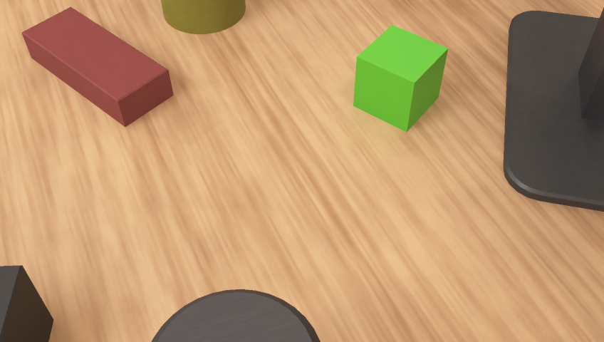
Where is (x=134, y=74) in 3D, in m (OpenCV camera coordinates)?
(-0.128, -0.074, 0.507)

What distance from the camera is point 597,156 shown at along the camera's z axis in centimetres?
47.2

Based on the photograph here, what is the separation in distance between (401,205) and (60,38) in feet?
1.010

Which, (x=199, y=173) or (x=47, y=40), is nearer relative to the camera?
(x=199, y=173)

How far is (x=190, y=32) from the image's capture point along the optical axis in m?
0.586

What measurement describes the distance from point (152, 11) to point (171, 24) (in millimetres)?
32

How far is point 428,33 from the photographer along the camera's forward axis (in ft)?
1.920

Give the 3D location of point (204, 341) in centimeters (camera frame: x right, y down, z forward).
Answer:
(-4.0, 6.9, 26.9)

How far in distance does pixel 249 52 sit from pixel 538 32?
249 mm

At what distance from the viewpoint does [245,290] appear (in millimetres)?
288

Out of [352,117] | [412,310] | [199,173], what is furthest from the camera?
[352,117]

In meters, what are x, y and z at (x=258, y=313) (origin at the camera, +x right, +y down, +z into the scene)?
(-0.018, 0.060, 0.277)

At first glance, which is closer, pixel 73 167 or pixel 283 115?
pixel 73 167

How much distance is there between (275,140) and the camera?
1.636 feet

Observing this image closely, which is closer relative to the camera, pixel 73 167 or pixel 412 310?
pixel 412 310

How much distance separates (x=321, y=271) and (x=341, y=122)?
5.37 inches

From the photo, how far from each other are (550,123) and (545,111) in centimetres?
1.3

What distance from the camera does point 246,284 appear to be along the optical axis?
0.414m

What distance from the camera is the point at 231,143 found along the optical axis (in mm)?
496

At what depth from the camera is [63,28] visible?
54.7cm

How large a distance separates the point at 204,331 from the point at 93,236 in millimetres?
196

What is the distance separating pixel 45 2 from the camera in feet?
2.038

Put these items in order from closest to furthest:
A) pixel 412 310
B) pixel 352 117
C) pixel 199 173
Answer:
pixel 412 310, pixel 199 173, pixel 352 117
